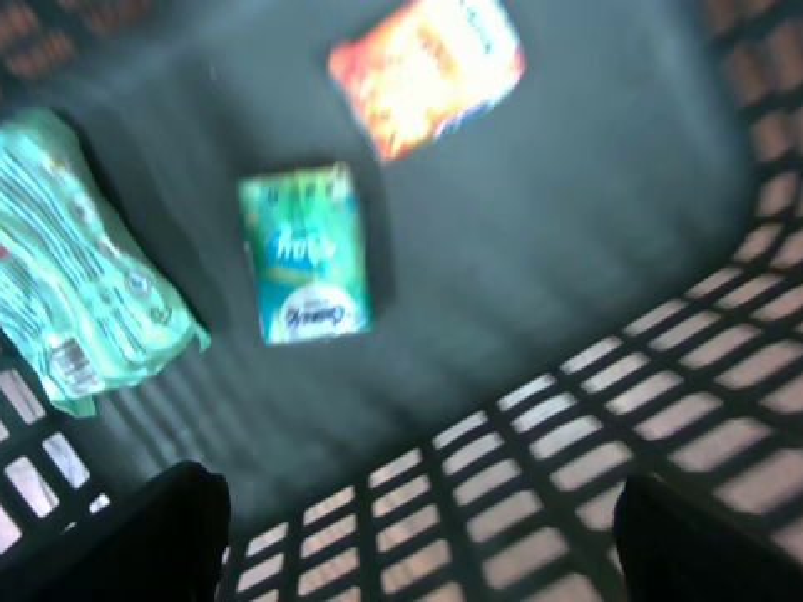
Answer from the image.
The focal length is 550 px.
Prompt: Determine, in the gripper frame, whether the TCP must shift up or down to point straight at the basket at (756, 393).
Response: Down

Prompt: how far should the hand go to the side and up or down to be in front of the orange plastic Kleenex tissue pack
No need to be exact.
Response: Right: 1 cm; up: 6 cm

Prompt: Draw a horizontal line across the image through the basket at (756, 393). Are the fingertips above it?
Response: No

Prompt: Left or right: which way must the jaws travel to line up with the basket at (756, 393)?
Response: Right

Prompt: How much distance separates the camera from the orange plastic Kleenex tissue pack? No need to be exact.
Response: 23 cm

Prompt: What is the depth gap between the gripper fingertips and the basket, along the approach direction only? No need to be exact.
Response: 8 cm

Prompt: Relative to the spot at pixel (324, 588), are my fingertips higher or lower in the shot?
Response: Higher

